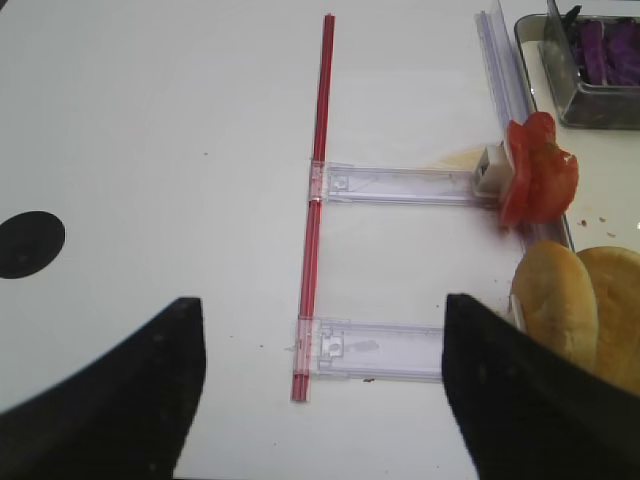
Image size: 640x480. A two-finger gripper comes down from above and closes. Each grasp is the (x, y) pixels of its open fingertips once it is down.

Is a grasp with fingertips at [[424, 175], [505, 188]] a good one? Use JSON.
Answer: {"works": false, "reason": "finger_hits_object"}

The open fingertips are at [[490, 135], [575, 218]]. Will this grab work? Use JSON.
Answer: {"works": true}

